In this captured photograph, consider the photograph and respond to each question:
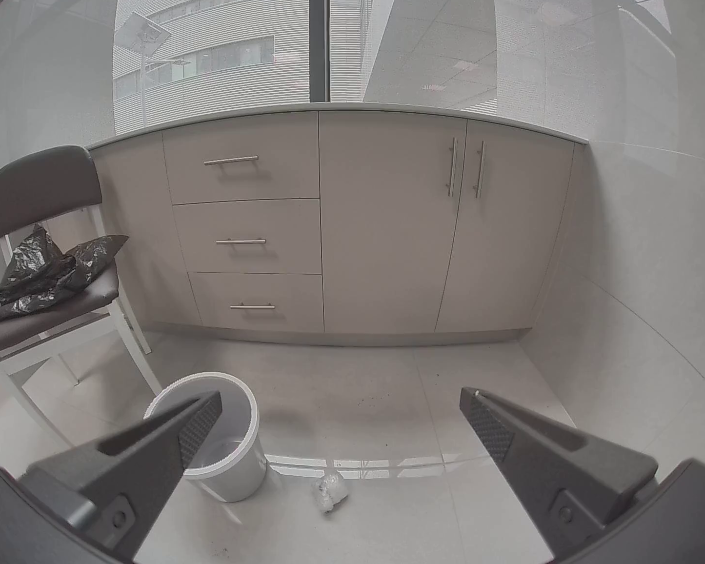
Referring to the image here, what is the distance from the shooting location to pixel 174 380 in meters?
0.73

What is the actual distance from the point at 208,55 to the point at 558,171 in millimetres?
1446

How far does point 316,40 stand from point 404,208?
795 mm

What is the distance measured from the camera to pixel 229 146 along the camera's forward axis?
552 mm

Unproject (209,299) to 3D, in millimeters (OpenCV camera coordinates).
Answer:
(-483, 63, 776)

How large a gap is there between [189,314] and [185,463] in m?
0.92

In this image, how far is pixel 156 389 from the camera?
54.2 centimetres

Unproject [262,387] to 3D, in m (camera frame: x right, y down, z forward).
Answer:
(-0.287, 0.343, 0.757)

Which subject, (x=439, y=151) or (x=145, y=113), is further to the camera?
(x=145, y=113)

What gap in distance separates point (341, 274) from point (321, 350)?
34.6cm

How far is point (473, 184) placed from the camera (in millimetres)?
608

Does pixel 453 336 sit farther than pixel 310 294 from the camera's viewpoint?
Yes

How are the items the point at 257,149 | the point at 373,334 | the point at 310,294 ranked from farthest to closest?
the point at 373,334 > the point at 310,294 > the point at 257,149

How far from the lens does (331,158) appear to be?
579mm

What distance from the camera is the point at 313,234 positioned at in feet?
2.22

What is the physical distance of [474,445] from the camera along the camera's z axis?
23.49 inches

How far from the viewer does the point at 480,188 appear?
24.03 inches

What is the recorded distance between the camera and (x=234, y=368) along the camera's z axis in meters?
0.81

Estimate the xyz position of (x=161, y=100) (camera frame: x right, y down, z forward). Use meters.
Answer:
(-0.924, -0.879, 0.843)

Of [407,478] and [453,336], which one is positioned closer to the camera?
[407,478]

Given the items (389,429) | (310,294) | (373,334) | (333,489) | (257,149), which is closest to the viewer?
(333,489)

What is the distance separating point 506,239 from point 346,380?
66.3 centimetres

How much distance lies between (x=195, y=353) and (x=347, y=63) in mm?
1359
